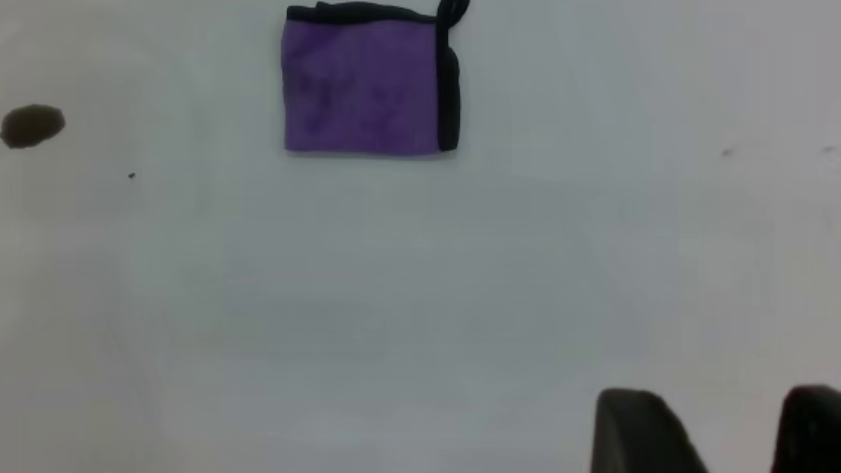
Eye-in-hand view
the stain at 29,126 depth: 605mm
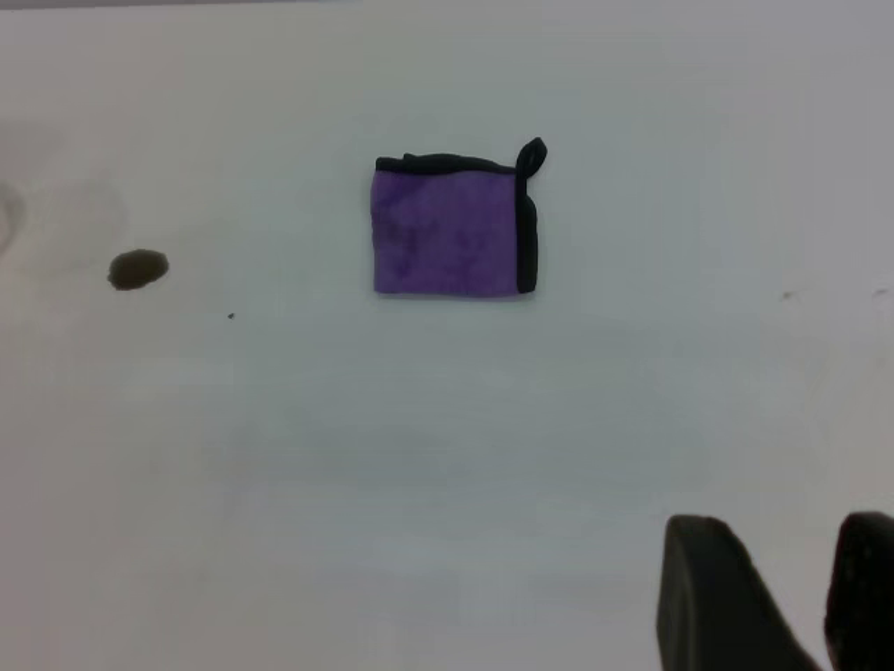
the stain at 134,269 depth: 606mm
